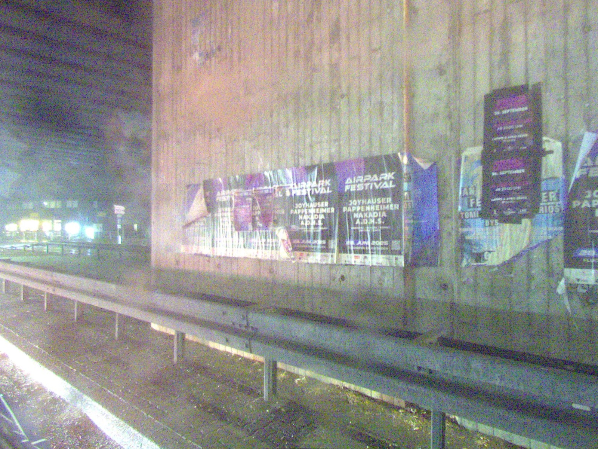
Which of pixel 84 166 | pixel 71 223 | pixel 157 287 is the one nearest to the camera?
pixel 157 287

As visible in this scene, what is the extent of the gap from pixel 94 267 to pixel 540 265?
1497 cm

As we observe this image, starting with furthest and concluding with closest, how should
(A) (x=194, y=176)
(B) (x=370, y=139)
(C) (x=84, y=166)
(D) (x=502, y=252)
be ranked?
(C) (x=84, y=166), (A) (x=194, y=176), (B) (x=370, y=139), (D) (x=502, y=252)

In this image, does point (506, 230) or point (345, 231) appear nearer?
point (506, 230)

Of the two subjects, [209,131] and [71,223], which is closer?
[209,131]

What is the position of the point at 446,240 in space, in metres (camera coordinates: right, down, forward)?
(1.02, 0.11, 2.57)

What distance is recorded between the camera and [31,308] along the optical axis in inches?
259

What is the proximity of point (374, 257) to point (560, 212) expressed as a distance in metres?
1.23

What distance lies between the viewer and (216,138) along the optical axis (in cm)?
417

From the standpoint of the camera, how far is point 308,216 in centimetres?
331

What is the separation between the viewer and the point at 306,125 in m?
3.35

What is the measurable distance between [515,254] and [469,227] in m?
0.32

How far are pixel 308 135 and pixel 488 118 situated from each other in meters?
1.49

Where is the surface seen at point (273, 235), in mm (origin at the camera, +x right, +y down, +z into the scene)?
(-243, 105, 3558)

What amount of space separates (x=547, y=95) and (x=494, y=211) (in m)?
0.71

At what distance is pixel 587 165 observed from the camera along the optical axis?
205cm

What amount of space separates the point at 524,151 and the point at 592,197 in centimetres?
43

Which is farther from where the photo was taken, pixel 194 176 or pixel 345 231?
pixel 194 176

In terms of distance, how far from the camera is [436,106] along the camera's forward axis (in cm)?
264

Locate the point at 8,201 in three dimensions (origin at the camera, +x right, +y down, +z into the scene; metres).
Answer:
(-46.93, -3.64, 60.85)

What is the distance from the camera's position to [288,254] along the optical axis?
339 centimetres

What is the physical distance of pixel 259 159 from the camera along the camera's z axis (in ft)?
12.3

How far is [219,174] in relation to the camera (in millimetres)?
4155
